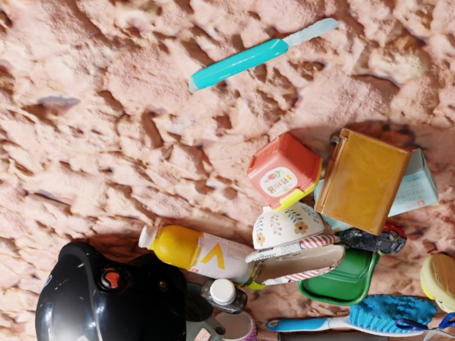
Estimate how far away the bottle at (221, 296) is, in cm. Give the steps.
Edge pixels: (206, 281), (243, 311)
Actual span ≈ 7.9 cm
Span in the image = √((243 - 206)² + (311 - 281)²) = 48 px
Focal length ≈ 720 px
Depth = focal length · actual span / span in the image = 720 · 7.9 / 48 = 118.5 cm
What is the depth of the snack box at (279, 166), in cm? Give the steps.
Edge pixels: (264, 198), (318, 155)
Actual span ≈ 10.0 cm
Span in the image = √((318 - 264)² + (198 - 155)²) = 69 px
Depth = focal length · actual span / span in the image = 720 · 10.0 / 69 = 104.3 cm
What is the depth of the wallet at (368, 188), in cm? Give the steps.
Edge pixels: (377, 139), (345, 223)
Actual span ≈ 12.9 cm
Span in the image = √((377 - 345)² + (223 - 139)²) = 90 px
Depth = focal length · actual span / span in the image = 720 · 12.9 / 90 = 103.2 cm
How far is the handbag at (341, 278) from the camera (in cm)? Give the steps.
Edge pixels: (309, 299), (377, 252)
Actual span ≈ 13.9 cm
Span in the image = √((377 - 309)² + (299 - 252)²) = 83 px
Depth = focal length · actual span / span in the image = 720 · 13.9 / 83 = 120.6 cm
